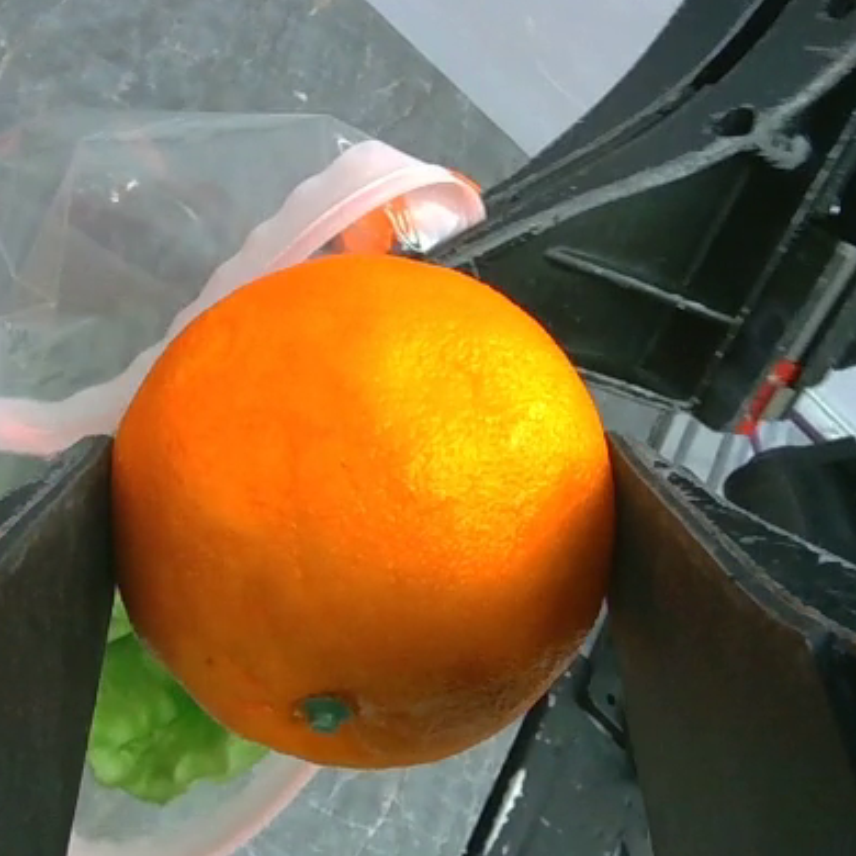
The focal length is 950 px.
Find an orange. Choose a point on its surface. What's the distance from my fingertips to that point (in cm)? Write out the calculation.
Where the fingertips would meet: at (360, 459), depth ≈ 14.9 cm
Orange: at (367, 492), depth ≈ 11.3 cm
Forward = object depth − fingertip depth = 11.3 − 14.9 = -3.6 cm
Right of the fingertips ≈ 0.1 cm
Down from the fingertips ≈ -0.1 cm
Total distance = √(forward² + right² + down²) = √((-3.6)² + 0.1² + (-0.1)²) = 3.6 cm
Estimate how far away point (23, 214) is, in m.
0.459
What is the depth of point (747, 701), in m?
0.088
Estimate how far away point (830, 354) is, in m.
0.214
